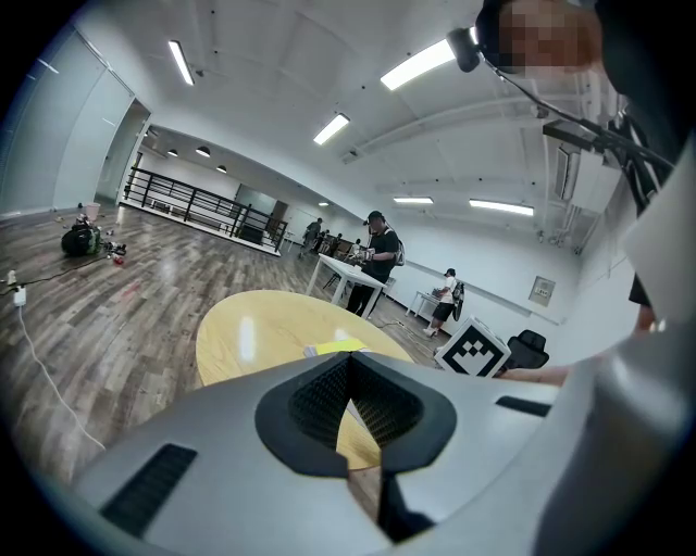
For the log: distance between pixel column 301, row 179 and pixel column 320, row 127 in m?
Approx. 1.47 m
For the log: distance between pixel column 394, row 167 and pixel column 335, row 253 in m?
Approx. 3.08 m
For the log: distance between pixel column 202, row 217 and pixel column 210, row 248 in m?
Approx. 2.44 m
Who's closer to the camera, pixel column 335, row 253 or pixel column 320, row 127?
Pixel column 320, row 127
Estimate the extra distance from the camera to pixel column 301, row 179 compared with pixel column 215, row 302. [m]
Approx. 2.75 m
